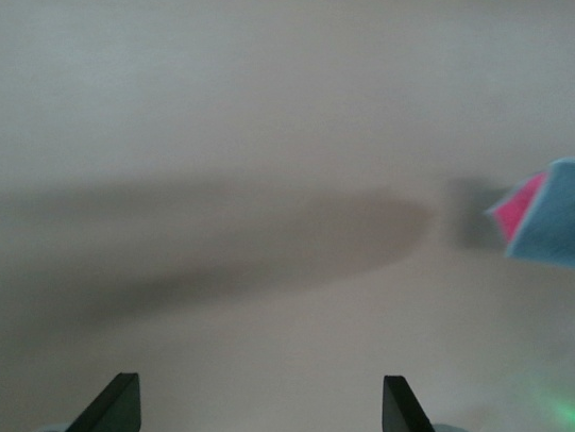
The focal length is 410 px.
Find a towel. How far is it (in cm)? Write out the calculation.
Location: (567, 217)
Edges: (552, 264), (571, 159)
Size in the image = √((571 − 552)² + (264 − 159)²) = 107 px
True size ≈ 11.4 cm
Distance from the camera = focal length × true size / size in the image = 410 × 11.4 / 107 = 43.7 cm
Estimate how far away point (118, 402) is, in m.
0.132
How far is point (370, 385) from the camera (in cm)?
58.1
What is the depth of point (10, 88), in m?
0.339
